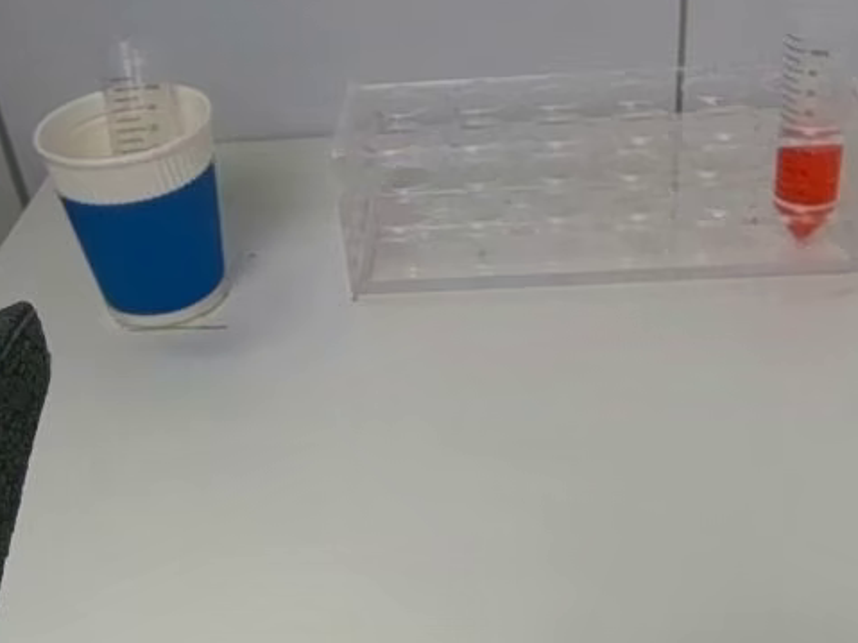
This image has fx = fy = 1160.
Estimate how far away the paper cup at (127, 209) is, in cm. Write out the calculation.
Physical size ≈ 6.7 cm
Edges: (68, 215), (218, 201)
Size in pixels = √((218 - 68)² + (215 - 201)²) = 151 px
Distance = focal length × physical size / size in pixels = 1160 × 6.7 / 151 = 51.5 cm
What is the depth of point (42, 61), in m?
0.687
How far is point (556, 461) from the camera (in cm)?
46.3
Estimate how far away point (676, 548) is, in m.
0.417
